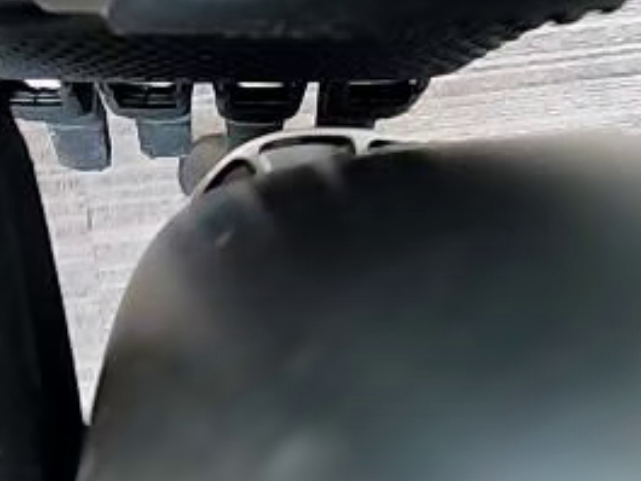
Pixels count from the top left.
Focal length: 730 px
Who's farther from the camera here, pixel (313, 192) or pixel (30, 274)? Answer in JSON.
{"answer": "pixel (313, 192)"}
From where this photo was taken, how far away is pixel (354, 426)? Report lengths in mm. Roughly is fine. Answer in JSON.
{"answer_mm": 67}
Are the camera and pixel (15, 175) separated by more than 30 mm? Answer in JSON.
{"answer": true}
